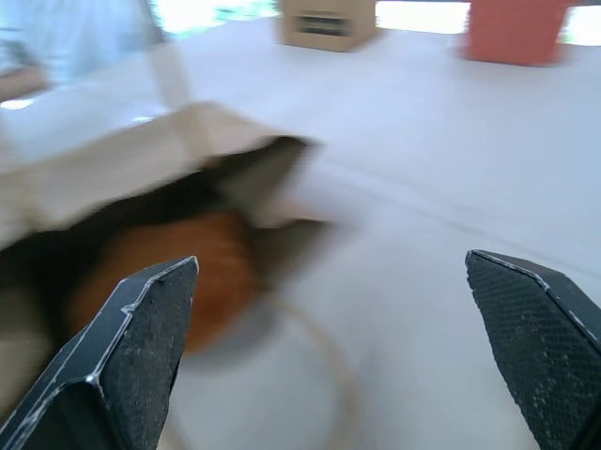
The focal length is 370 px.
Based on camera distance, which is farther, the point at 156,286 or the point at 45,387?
the point at 156,286

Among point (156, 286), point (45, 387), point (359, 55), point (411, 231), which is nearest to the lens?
point (45, 387)

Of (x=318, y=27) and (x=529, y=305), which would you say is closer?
(x=529, y=305)

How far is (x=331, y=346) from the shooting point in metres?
0.184

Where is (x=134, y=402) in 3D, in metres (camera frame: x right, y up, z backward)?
(-0.028, -0.031, -0.064)

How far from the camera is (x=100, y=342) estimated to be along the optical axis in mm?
60

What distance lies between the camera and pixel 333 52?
54.9cm

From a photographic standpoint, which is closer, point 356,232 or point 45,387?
point 45,387

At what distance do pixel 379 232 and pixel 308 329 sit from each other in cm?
8.4

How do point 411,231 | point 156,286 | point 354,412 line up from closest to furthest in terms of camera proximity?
point 156,286 < point 354,412 < point 411,231

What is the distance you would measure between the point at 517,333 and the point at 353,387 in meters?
0.104

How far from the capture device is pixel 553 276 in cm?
7.4

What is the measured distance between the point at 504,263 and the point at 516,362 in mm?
22

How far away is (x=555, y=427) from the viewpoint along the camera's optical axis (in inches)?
2.64

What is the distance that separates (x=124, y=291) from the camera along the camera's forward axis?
7.3 centimetres

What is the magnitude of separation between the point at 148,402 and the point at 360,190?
0.227 m

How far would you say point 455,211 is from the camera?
247 millimetres

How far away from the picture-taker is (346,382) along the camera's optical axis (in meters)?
0.170

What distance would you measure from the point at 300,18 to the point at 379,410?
588mm

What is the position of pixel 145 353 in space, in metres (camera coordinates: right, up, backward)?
(-0.028, -0.024, -0.069)

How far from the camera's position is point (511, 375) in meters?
0.082

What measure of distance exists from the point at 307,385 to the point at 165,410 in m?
0.105

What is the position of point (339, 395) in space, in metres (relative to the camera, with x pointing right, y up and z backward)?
(0.020, -0.077, -0.166)
